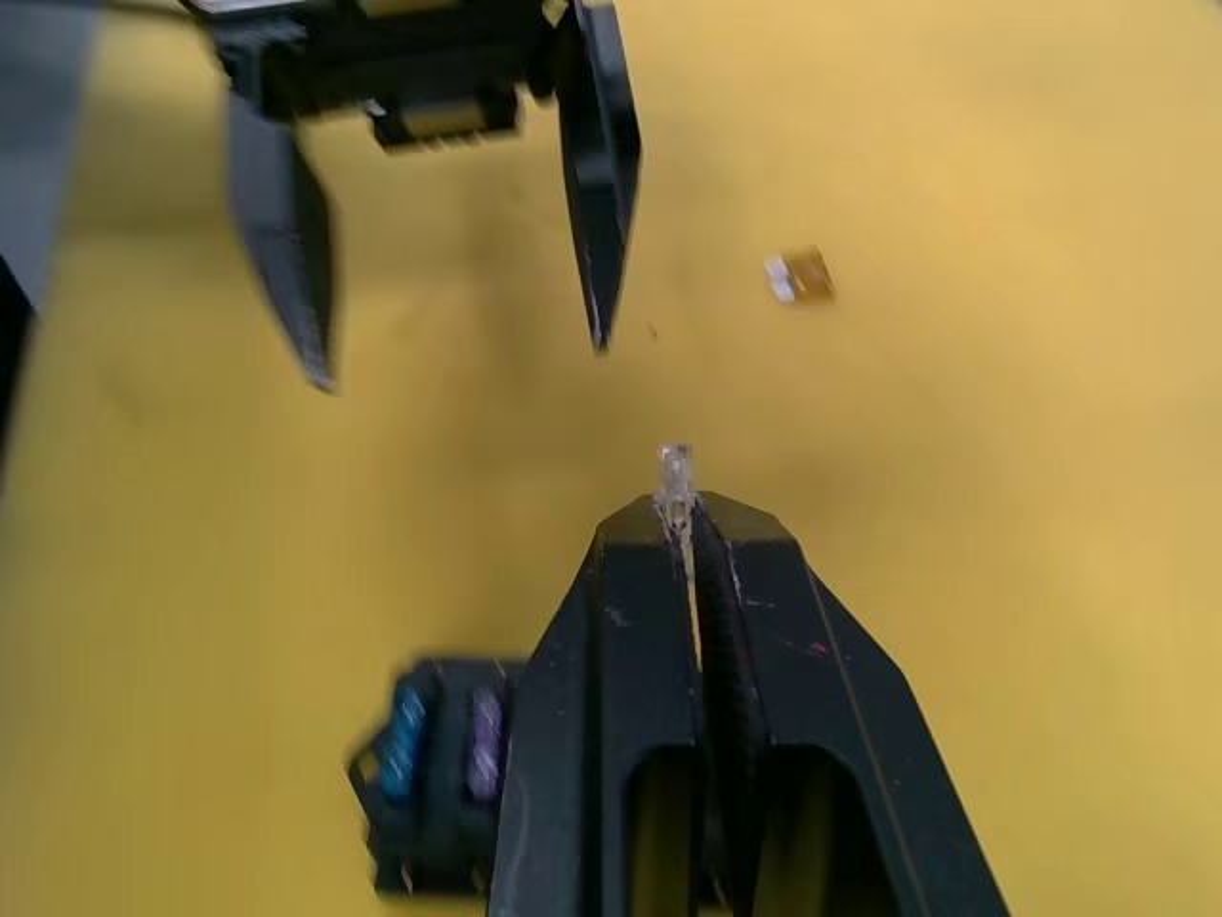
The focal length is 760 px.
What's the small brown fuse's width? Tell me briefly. Roughly 2.1 cm.
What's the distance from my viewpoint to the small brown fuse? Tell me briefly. Roughly 25.2 cm from the viewpoint.
